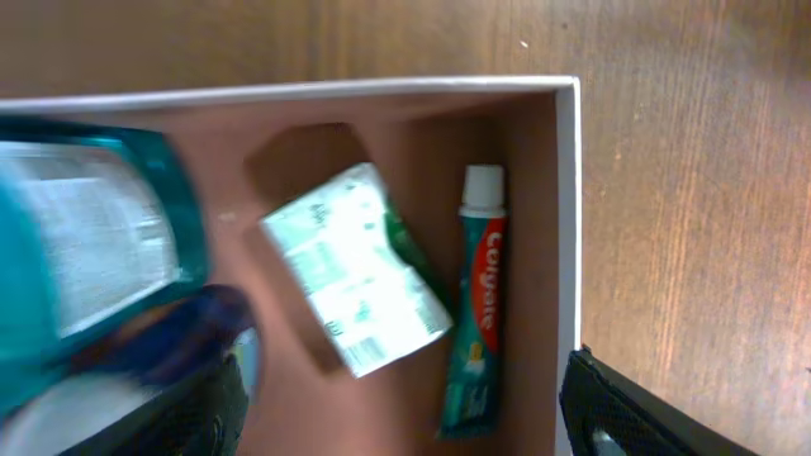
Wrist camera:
**Answer right or left: where is the teal bottle relative to the container seen at (x=567, y=217) in the photo?**
left

**Horizontally in the image, is the teal bottle on the left or the right of the green-and-white packet?**
left

**Toward the Colgate toothpaste tube: must the dark blue cap seen at (x=178, y=336) shift left or right in the frame?**
right

